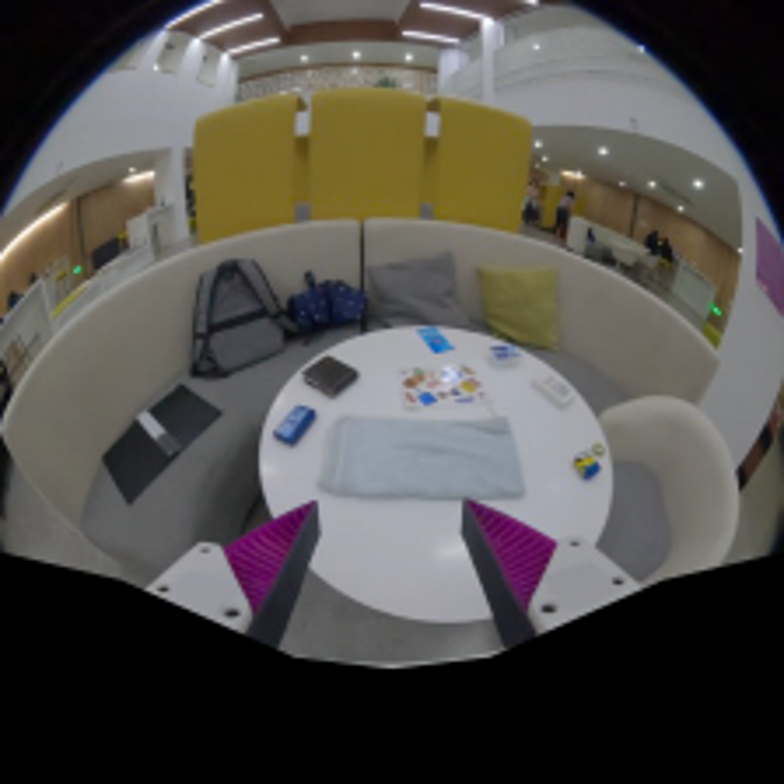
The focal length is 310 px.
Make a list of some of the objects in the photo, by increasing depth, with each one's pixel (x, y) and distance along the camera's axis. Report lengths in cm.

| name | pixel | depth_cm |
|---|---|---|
| yellow and blue object | [586, 463] | 55.3 |
| light blue towel | [365, 456] | 59.1 |
| blue box | [299, 418] | 62.8 |
| white box | [561, 393] | 72.1 |
| black wallet | [330, 376] | 73.1 |
| colorful sticker sheet | [446, 383] | 76.7 |
| blue packet | [432, 334] | 93.5 |
| gray backpack | [239, 323] | 112.7 |
| dark blue bag | [334, 302] | 132.0 |
| yellow pillow | [519, 306] | 133.3 |
| gray pillow | [421, 292] | 134.1 |

